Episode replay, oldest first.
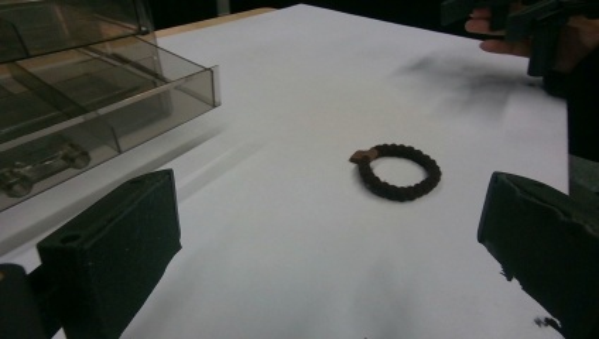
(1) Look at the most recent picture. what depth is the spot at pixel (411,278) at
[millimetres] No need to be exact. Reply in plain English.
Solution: Measured from the camera, the spot at pixel (411,278) is 162 mm away.
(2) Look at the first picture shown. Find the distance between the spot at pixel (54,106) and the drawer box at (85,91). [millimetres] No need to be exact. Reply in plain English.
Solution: A straight line from the spot at pixel (54,106) to the drawer box at (85,91) would be 22 mm long.
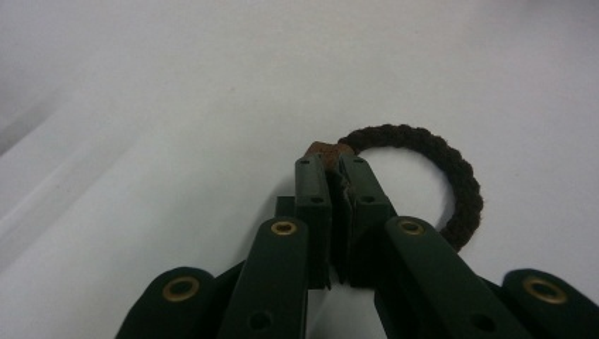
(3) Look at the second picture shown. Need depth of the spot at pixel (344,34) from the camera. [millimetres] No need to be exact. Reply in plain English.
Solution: The distance between the lens and the spot at pixel (344,34) is 154 mm.
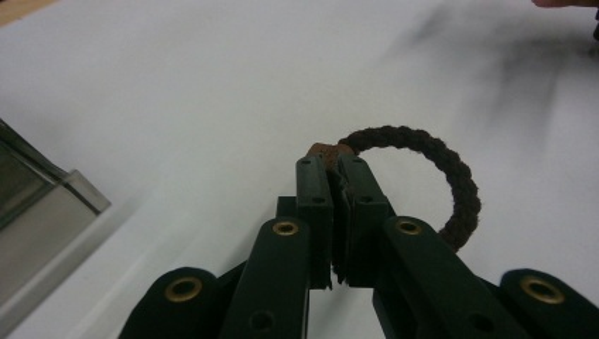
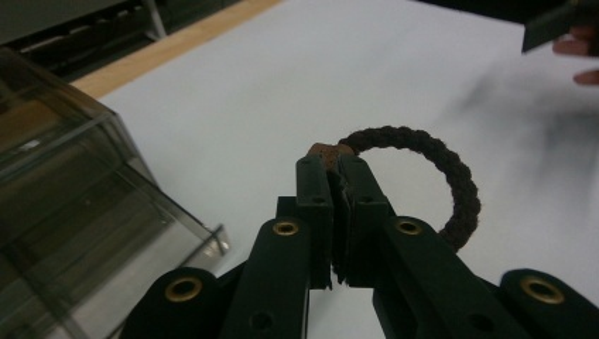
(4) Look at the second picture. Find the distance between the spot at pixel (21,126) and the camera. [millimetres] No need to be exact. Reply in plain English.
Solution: The z-distance from the camera to the spot at pixel (21,126) is 127 mm.
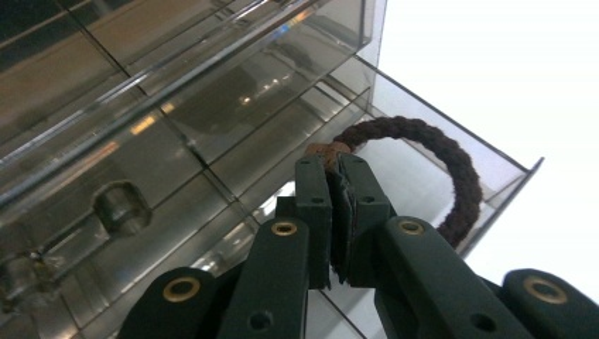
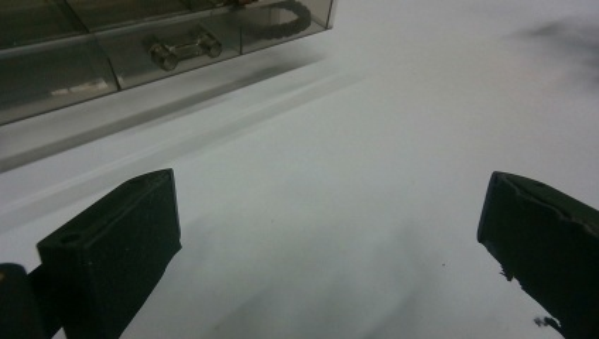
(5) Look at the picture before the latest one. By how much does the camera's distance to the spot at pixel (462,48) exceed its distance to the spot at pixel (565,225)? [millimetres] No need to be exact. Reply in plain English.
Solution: Along the optical axis, the spot at pixel (462,48) is offset behind the spot at pixel (565,225) by 64 mm.
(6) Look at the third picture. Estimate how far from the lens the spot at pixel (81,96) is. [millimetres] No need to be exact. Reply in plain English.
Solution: The range from the camera to the spot at pixel (81,96) is 230 mm.
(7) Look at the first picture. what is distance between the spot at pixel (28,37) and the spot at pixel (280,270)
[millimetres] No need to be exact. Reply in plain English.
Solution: distance from the spot at pixel (28,37) to the spot at pixel (280,270) is roughly 194 mm
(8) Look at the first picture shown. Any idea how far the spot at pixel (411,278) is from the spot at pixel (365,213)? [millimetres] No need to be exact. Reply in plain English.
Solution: As the crow flies, the spot at pixel (411,278) to the spot at pixel (365,213) is 48 mm.
